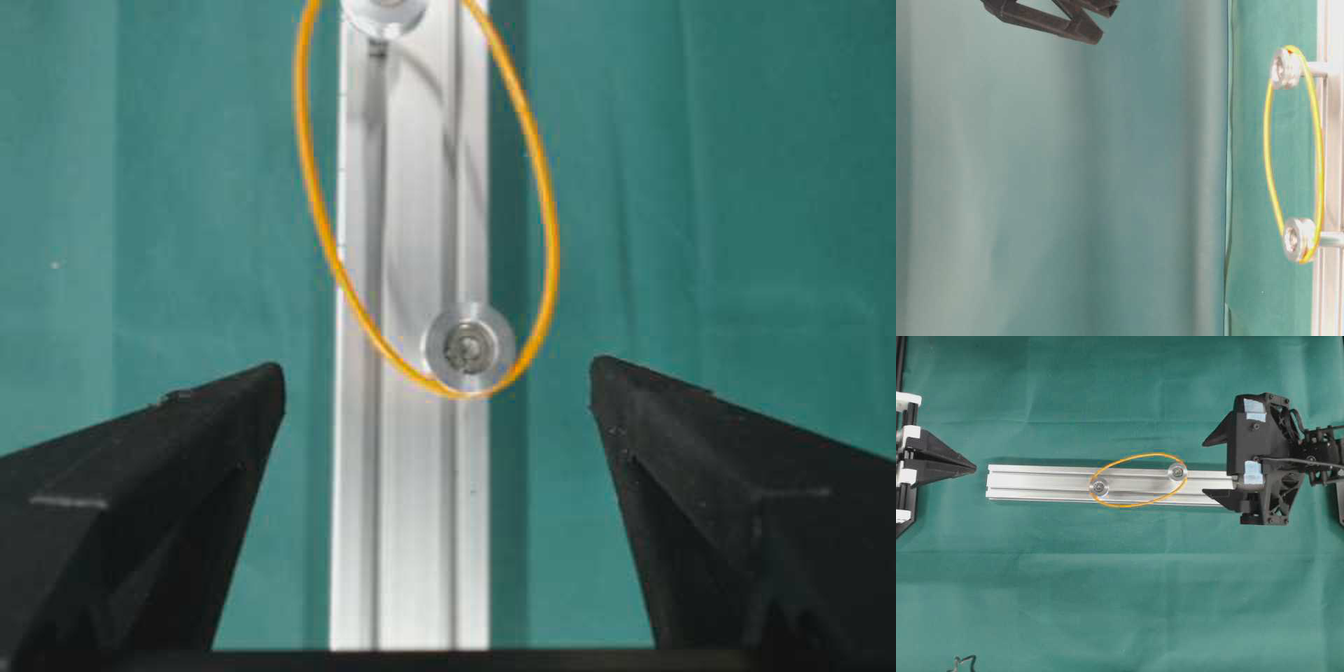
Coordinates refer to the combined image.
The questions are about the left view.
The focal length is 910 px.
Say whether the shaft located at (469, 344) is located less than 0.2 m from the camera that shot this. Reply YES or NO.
NO

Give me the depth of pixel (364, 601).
I'd say 0.34 m.

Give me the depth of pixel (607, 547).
Roughly 0.38 m.

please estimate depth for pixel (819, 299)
0.40 m or so.

